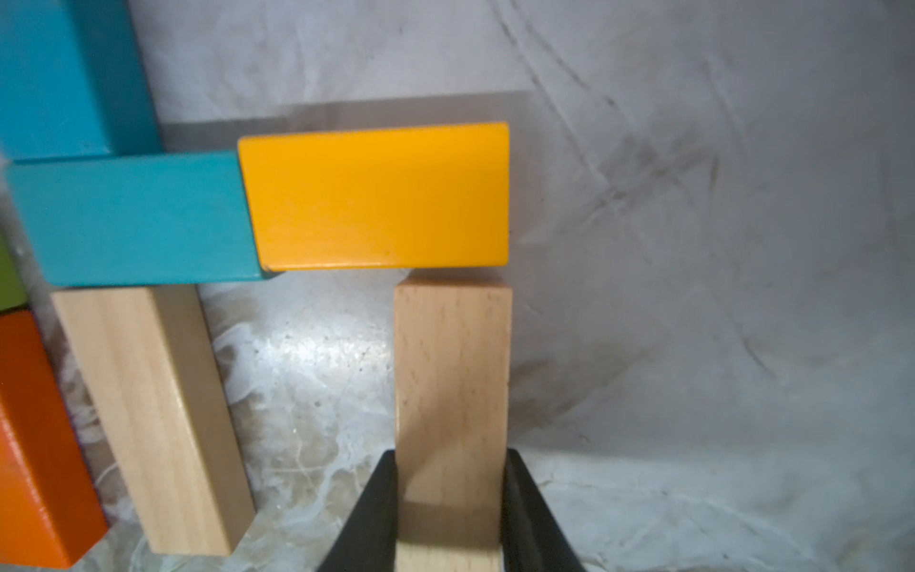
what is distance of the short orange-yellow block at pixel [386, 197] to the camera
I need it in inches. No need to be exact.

I'd estimate 3 in.

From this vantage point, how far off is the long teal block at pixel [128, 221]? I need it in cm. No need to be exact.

Its depth is about 8 cm.

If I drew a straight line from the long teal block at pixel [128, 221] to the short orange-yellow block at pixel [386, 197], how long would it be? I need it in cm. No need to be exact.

Best guess: 6 cm.

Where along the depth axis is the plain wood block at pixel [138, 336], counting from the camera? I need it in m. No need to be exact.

Maybe 0.09 m.

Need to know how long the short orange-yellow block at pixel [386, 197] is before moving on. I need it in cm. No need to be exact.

Looks like 6 cm.

